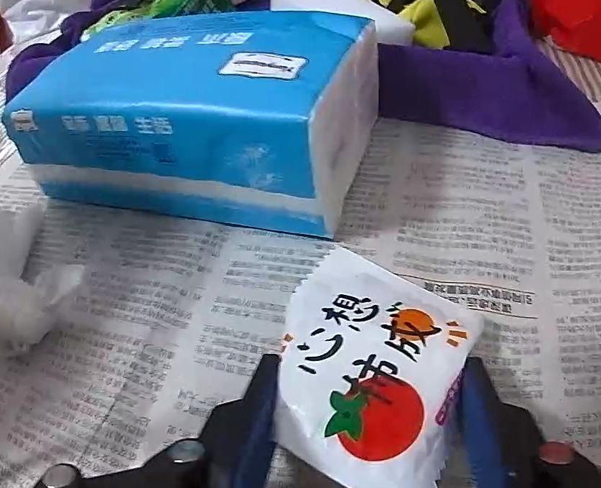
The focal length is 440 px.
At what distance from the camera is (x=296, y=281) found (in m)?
0.150

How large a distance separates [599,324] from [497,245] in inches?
1.87

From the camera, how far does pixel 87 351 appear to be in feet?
0.458

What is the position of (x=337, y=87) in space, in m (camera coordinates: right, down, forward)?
(0.011, -0.050, 0.136)

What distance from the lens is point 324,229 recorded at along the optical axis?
154 mm

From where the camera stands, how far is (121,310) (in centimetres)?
15.0

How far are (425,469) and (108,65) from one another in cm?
18.0

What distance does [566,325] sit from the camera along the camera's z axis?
12.3 cm

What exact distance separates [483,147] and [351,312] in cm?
11.7

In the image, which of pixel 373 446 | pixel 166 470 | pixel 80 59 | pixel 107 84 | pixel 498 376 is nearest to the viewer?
pixel 166 470

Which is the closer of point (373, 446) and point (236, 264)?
point (373, 446)

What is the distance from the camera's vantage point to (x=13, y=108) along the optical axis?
0.163 metres

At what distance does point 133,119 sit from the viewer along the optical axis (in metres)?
0.141

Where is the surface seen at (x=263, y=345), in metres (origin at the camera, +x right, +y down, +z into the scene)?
(-0.012, 0.031, 0.134)

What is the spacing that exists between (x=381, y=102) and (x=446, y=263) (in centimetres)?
9.7

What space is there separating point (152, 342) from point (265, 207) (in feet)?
0.198

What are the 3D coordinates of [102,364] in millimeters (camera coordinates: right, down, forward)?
(-68, 39, 135)

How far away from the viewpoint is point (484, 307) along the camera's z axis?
0.437 feet

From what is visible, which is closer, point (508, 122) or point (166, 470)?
point (166, 470)

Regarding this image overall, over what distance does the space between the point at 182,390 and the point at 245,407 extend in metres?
0.043

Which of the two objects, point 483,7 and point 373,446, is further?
point 483,7

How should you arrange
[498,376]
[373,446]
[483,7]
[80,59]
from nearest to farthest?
[373,446], [498,376], [80,59], [483,7]

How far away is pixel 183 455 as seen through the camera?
0.076 m
